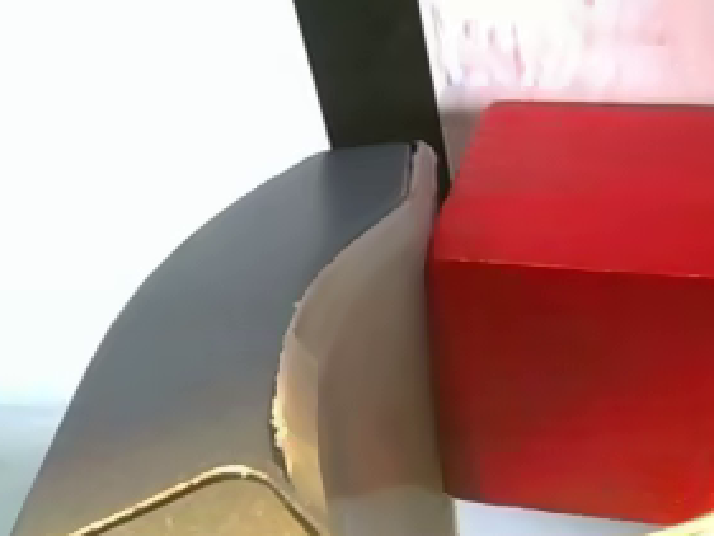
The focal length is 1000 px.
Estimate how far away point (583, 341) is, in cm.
11.3
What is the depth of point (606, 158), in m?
0.127
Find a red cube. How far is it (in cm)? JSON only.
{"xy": [611, 237], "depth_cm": 11.2}
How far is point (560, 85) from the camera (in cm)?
14.2
